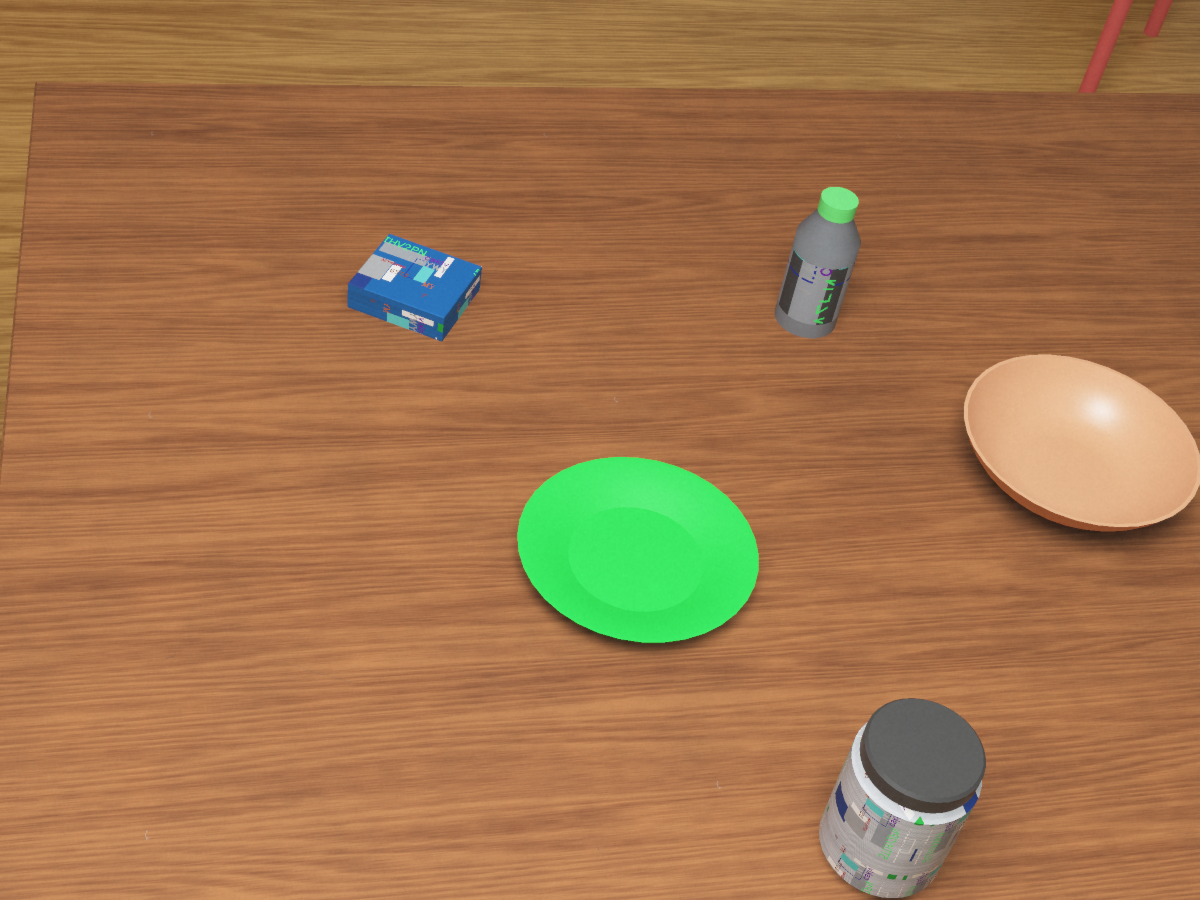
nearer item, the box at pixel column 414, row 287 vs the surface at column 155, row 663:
The surface at column 155, row 663.
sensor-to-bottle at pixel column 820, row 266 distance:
130 cm.
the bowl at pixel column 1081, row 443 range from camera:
130 cm.
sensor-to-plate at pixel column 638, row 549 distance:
116 cm.
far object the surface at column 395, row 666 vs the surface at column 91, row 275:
The surface at column 91, row 275.
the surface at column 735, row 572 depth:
114 cm.
